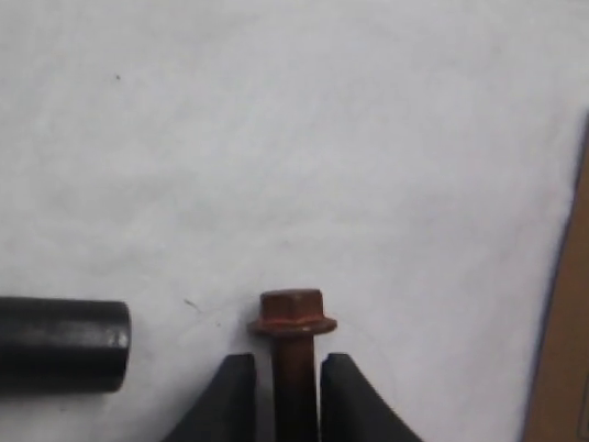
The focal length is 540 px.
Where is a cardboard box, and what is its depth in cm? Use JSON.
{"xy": [578, 331], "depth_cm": 15.2}
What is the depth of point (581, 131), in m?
0.179
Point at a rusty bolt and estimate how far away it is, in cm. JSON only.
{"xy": [292, 313], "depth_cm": 11.6}
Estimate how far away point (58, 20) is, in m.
0.115
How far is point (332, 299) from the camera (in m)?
0.134
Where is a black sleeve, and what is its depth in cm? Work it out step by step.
Pixel: (30, 344)
Endpoints: (27, 395), (31, 298)
Span in pixels = sqrt((31 - 27)^2 + (395 - 298)^2) = 97 px
Real span ≈ 1.7 cm
Depth = focal length * real span / span in pixels = 540 * 1.7 / 97 = 9.5 cm
